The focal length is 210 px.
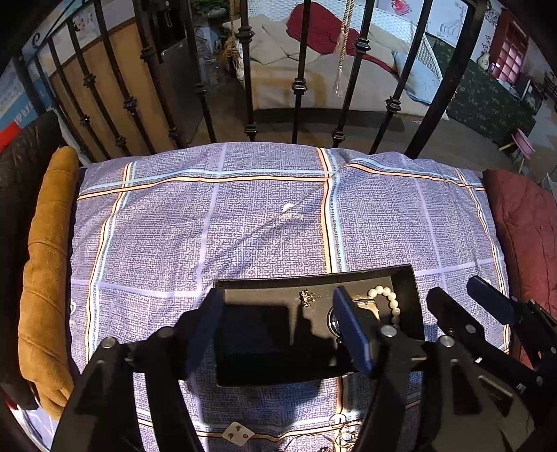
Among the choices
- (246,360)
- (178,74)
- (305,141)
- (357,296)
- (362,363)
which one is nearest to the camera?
(362,363)

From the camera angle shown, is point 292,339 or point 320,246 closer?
point 292,339

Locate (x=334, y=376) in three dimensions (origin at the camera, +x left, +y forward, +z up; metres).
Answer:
(-0.050, 0.155, -0.126)

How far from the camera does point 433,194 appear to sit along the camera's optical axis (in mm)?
274

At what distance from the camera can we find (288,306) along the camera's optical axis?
0.209m

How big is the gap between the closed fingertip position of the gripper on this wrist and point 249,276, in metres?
0.094

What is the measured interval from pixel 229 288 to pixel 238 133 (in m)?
1.048

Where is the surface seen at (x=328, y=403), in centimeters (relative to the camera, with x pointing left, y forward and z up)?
(-5.2, 16.4, -17.4)

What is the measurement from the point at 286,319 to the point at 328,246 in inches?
3.71

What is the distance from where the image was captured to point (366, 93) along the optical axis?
2.458 ft

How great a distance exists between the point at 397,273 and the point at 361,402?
150 millimetres

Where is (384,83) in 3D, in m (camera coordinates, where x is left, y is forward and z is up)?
(-0.522, 0.760, 0.743)

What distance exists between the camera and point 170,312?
194mm

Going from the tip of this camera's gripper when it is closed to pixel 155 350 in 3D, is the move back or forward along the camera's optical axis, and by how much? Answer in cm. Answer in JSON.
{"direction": "back", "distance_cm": 6.8}

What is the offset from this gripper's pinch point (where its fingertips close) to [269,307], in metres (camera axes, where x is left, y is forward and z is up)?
(0.008, 0.077, -0.039)

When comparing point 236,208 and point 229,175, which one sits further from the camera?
point 229,175

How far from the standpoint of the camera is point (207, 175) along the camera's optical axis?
27.6cm

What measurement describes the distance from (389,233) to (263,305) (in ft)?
0.584

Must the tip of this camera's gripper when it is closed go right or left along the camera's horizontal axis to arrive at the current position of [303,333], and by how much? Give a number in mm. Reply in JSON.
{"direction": "right", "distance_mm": 26}

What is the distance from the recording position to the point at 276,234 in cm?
23.6

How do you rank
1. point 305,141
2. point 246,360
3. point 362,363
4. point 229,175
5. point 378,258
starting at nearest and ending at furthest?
point 362,363 < point 246,360 < point 378,258 < point 229,175 < point 305,141

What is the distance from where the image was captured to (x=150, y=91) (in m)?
0.383

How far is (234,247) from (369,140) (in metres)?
1.176

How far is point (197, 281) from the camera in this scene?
214 millimetres

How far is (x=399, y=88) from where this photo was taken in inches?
13.32

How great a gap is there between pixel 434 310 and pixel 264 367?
16.1 centimetres
